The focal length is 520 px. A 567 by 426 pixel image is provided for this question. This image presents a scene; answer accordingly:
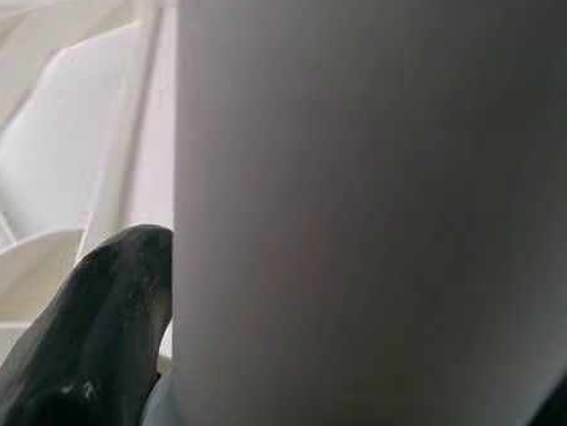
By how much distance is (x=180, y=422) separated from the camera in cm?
6.9

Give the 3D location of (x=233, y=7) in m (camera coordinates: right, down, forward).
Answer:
(-0.005, -0.021, 0.051)

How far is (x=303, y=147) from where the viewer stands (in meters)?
0.05

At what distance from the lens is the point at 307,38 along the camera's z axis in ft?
0.16

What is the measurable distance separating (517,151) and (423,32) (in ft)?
0.05

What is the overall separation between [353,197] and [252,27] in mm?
20

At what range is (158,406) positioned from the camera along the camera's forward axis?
0.07 meters

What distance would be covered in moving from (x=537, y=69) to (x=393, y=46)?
13 mm

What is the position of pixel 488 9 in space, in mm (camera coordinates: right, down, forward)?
(17, -17, 45)

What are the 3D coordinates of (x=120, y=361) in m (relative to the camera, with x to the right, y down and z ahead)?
(-0.020, 0.018, 0.062)

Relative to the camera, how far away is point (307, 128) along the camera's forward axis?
52 mm

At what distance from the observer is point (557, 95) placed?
49mm

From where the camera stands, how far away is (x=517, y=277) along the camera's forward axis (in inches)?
2.33

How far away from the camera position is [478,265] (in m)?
0.06

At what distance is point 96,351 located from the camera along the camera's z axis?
0.199ft
